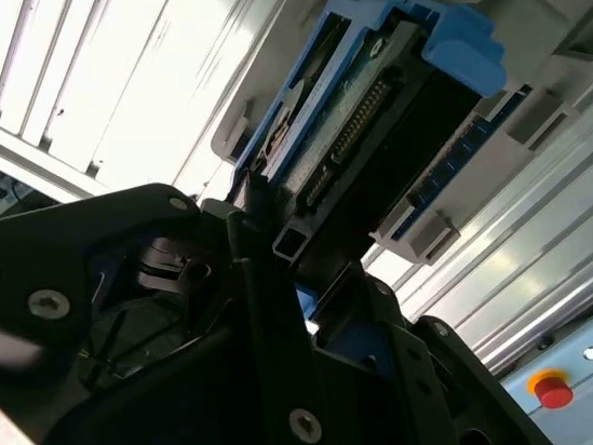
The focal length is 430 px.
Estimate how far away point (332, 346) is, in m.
0.120
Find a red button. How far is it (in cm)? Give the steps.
Position in the image: (553, 393)
Edge pixels: (546, 378), (562, 407)
Size in pixels = √((562 − 546)² + (407 − 378)²) = 33 px
True size ≈ 3.0 cm
Depth = focal length × true size / size in pixels = 430 × 3.0 / 33 = 39.1 cm
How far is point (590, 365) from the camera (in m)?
0.394
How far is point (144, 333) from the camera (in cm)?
142.5
